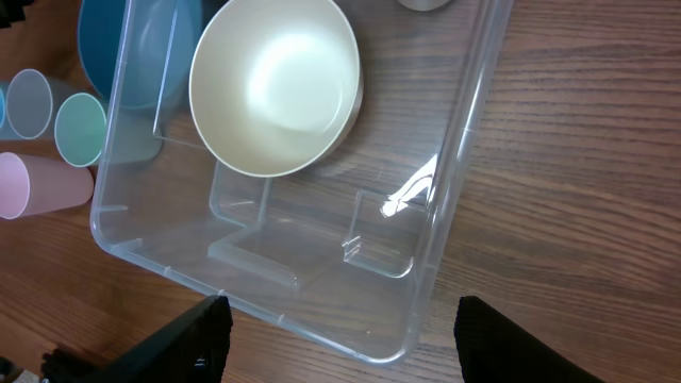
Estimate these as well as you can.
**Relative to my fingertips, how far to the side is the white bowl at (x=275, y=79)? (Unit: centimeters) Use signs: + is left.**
6.9

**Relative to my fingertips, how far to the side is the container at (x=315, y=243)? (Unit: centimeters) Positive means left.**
2.5

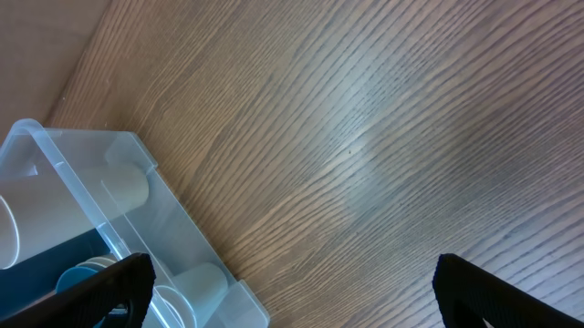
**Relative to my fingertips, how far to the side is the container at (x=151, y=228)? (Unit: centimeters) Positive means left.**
18.5

